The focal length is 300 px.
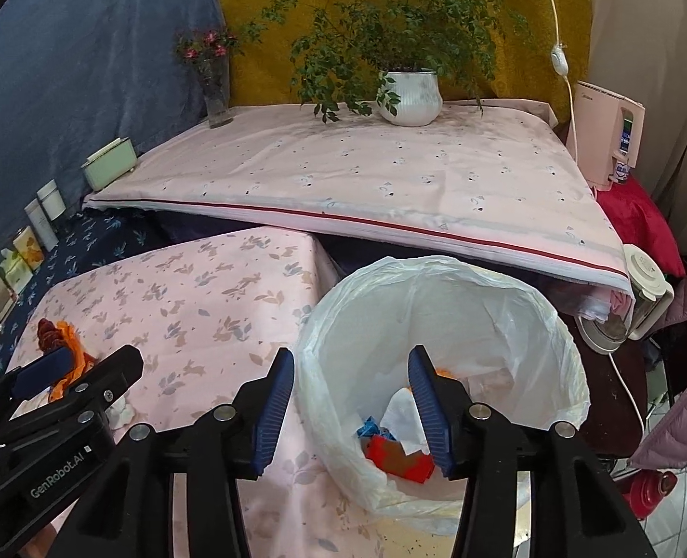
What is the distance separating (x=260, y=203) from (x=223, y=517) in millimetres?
427

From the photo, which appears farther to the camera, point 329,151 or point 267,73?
point 267,73

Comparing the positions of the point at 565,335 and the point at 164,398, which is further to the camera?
the point at 164,398

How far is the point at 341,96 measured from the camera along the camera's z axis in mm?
578

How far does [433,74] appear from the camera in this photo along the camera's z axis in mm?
545

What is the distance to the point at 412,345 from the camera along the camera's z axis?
38.0cm

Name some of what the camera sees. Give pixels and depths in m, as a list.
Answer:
- white-lined trash bin [440, 343]: 0.375 m

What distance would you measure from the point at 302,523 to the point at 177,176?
0.670 metres

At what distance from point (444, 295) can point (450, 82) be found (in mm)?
720

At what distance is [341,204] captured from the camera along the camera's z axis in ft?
1.244

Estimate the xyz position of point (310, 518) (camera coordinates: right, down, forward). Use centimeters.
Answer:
(-2.4, 16.8, 15.9)

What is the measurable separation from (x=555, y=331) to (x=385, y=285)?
0.182m

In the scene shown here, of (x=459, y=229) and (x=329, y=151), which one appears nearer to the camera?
(x=459, y=229)

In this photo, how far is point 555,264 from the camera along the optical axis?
0.279m

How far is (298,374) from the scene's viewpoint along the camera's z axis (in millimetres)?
229

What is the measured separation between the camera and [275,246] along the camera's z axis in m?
0.400

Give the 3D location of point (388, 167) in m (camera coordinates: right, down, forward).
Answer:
(0.073, -0.184, 0.465)

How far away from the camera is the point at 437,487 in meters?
0.311
